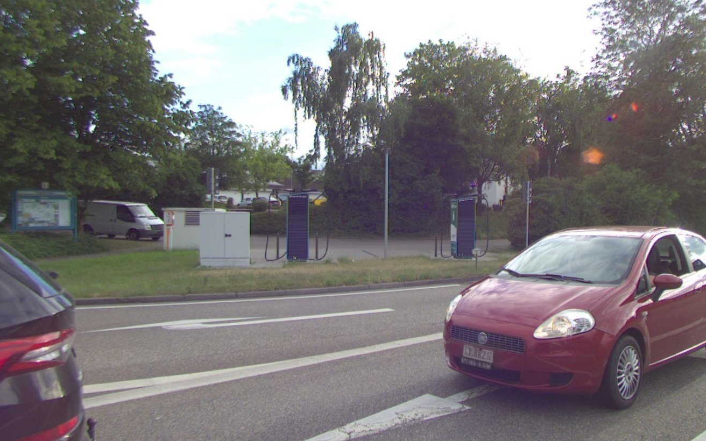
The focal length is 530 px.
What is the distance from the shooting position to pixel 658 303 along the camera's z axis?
4.57m

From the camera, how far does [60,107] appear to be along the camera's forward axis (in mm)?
23723

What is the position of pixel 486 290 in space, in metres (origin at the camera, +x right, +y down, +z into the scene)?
(1.23, 0.62, 4.88)

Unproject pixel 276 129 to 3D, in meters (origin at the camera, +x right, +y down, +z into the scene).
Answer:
(-10.26, -11.67, 72.29)

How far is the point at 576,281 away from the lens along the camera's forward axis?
15.1ft

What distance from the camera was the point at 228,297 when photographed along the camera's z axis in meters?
10.6

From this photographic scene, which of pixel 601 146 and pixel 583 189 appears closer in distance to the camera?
pixel 583 189

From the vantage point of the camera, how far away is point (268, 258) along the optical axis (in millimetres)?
18343

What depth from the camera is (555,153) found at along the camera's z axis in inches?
2185

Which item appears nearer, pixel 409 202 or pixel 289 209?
pixel 289 209

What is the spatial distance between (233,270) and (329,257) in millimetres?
5514

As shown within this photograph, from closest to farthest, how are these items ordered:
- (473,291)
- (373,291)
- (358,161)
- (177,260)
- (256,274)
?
(473,291) → (373,291) → (256,274) → (177,260) → (358,161)

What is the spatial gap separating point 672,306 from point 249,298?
7.63 metres

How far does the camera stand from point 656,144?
30.9 meters

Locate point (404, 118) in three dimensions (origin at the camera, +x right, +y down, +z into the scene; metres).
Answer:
(3.43, -6.52, 35.52)

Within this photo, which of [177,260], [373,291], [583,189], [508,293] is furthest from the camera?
[583,189]

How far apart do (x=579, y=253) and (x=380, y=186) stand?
30258 millimetres

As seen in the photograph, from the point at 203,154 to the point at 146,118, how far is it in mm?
24700

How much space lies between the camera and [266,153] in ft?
240

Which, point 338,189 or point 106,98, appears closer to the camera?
point 106,98

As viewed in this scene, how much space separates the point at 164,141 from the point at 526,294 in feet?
77.8

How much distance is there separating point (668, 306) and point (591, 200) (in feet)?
74.5

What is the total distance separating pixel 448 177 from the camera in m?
38.7
